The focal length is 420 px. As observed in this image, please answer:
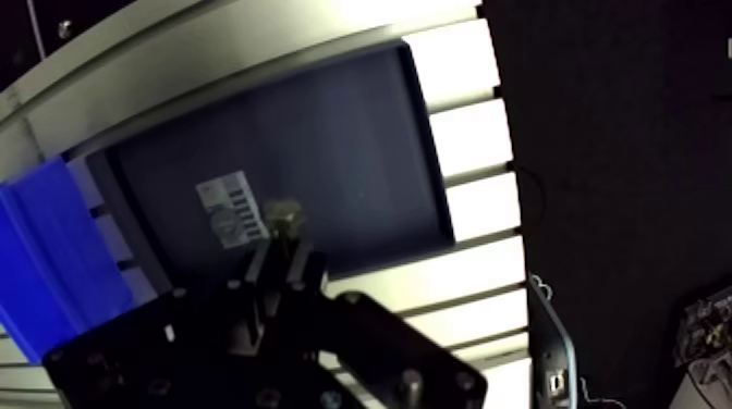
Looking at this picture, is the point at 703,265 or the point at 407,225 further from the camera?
the point at 703,265

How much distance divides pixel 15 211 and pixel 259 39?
18.9 centimetres

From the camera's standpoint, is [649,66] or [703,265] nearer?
[649,66]

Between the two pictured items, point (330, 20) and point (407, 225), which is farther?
point (407, 225)

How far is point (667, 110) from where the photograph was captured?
1154 mm

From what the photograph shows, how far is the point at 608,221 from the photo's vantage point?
136.1 cm

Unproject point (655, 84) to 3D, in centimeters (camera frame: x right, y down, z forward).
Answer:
(100.4, -45.1, 111.7)

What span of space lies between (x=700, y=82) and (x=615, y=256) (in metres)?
0.770

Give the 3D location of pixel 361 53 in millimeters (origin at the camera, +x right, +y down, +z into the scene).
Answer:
(0, -81, 198)

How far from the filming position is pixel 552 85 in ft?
3.759

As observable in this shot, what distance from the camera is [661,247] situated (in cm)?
141.6

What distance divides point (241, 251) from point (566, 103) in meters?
1.212

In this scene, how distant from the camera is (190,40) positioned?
0.219 m

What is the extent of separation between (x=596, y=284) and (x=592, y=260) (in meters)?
0.136

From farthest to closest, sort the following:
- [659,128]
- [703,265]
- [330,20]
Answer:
[703,265], [659,128], [330,20]

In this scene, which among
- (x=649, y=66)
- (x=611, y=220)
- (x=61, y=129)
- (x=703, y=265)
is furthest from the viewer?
(x=703, y=265)

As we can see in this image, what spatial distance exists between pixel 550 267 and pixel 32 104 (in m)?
1.577

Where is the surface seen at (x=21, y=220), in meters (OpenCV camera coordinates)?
(-0.216, 0.003, 0.200)

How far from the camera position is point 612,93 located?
114.3 centimetres

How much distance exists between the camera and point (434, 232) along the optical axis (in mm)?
267

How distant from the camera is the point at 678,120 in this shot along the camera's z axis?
116.7cm

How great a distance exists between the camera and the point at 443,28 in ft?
0.711

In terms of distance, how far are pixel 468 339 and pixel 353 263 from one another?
126 mm
